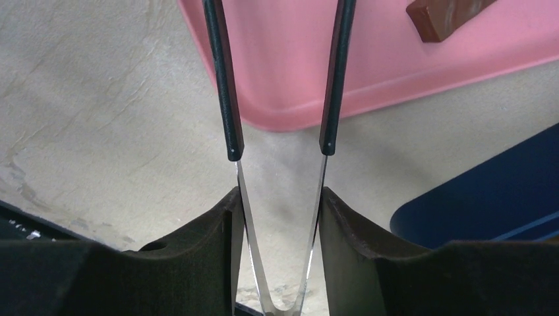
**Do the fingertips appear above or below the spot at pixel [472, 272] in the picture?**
above

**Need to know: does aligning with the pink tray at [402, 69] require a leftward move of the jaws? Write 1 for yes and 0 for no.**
0

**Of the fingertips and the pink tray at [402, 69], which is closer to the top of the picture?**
the pink tray at [402, 69]

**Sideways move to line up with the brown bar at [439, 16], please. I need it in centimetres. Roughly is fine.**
right: 7 centimetres

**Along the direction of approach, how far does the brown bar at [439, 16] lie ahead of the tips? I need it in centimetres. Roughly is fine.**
about 5 centimetres

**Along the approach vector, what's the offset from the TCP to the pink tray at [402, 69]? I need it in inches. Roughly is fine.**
about 2 inches

